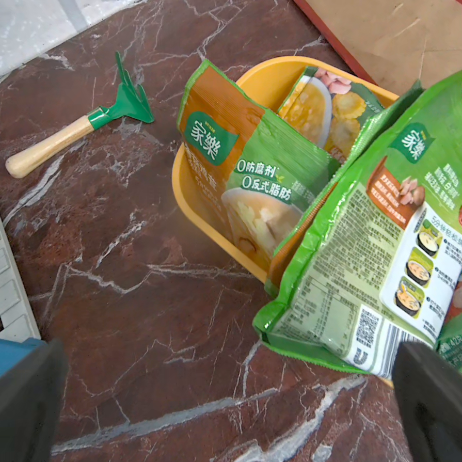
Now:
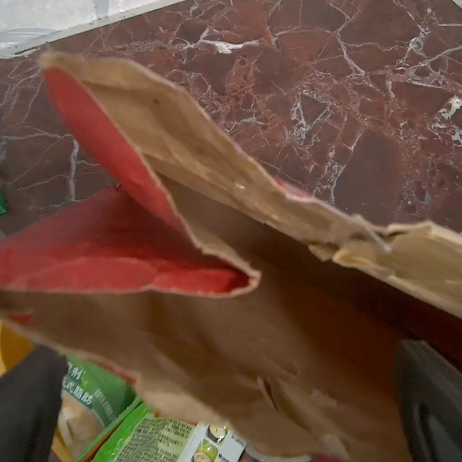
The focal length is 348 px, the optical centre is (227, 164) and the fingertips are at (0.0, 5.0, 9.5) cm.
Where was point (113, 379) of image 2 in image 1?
[311, 163]
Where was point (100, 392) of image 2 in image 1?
[298, 183]
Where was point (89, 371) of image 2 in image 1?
[283, 165]
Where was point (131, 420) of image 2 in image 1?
[342, 190]
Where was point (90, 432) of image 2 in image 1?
[291, 226]
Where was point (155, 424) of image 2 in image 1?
[364, 205]
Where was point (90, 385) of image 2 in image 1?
[286, 179]
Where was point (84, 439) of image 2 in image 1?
[286, 234]
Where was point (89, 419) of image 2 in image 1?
[289, 216]
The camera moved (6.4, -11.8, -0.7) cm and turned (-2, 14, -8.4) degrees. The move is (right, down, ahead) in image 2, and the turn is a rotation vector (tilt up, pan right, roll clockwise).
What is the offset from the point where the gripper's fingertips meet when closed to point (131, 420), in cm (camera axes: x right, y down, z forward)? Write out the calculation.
Same point in image 1: (342, 190)
Lens distortion: small
Corrected for the turn = (342, 190) rotated by (2, -14, 8.4) degrees = (249, 187)
Disparity in y = 187 - 420 = -233 px
Pixels from centre = 187 - 164 = 23 px
Depth = (focal length * move down - pixels from centre * move ahead) / disparity = (348 * (-11.8) - 23 * (-0.7)) / (-233) = (-4106.4 - (-16.1)) / (-233) = -4090.3 / (-233) = 17.6 cm
Right of the camera ≈ -4.8 cm
Down from the camera ≈ 12.1 cm
From the fingertips = (right, down, depth) - fingertips = (-4.8, 12.1, 17.6) - (0.0, 5.0, 9.5) = (-4.8, 7.1, 8.1) cm
Is that point where the fingertips would close? no
